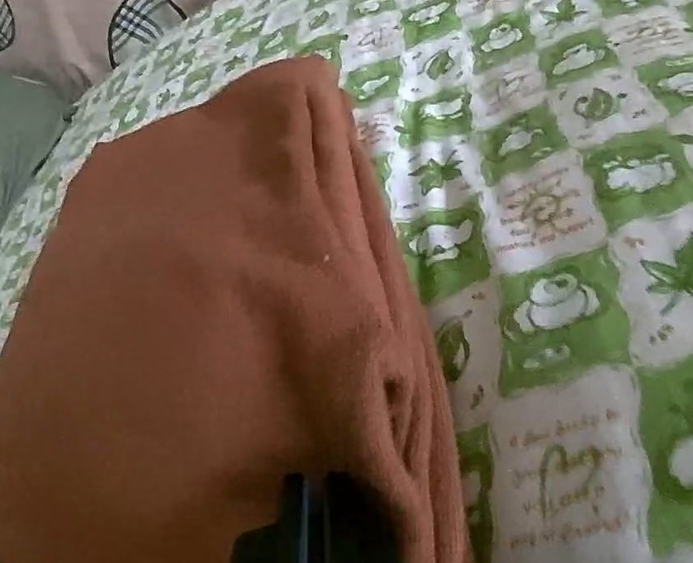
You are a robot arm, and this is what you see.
Comparing the green-checked bedsheet at <688, 276> with the surface at <201, 59>, the nearer to the camera is the green-checked bedsheet at <688, 276>.
The Euclidean distance from the green-checked bedsheet at <688, 276> to the surface at <201, 59> measures 43 cm.
From the lens, the surface at <613, 421> is about 10 cm away.
From the lens, the surface at <3, 157> is about 52 cm away.
The distance of the surface at <3, 157> from the surface at <138, 290> is about 51 cm.
Along the camera's viewing axis, the surface at <138, 290> is 18 cm out.
Between the surface at <413, 99> and the surface at <197, 252>, the nearer to the camera turns out to be the surface at <197, 252>.
